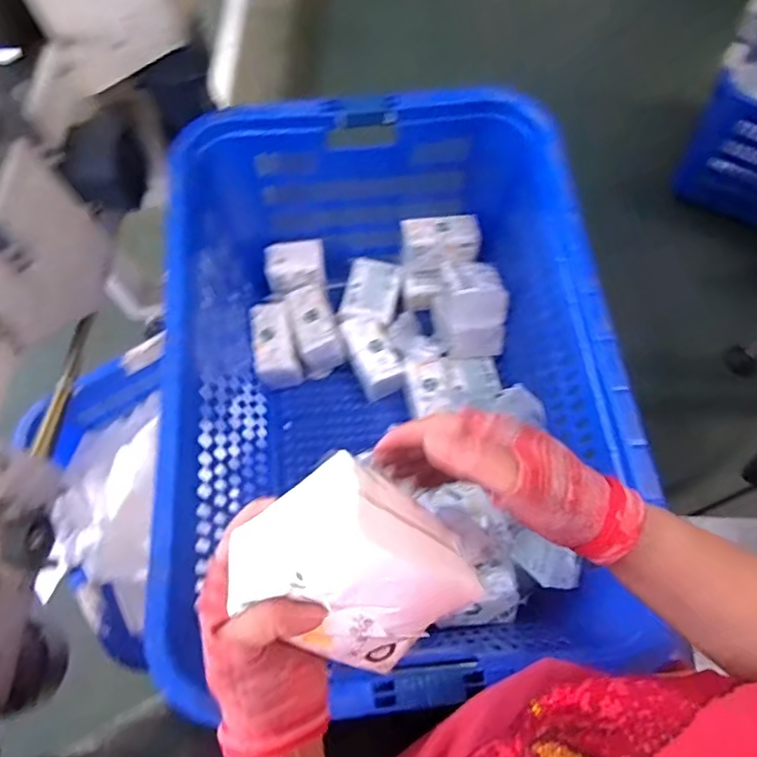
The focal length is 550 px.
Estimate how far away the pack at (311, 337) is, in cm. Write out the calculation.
Edge pixels: (300, 287), (330, 374)
True size ≈ 15.9 cm
Size in the image = √((330 - 300)² + (374 - 287)²) = 92 px
Distance = focal length × true size / size in the image = 550 × 15.9 / 92 = 95.1 cm
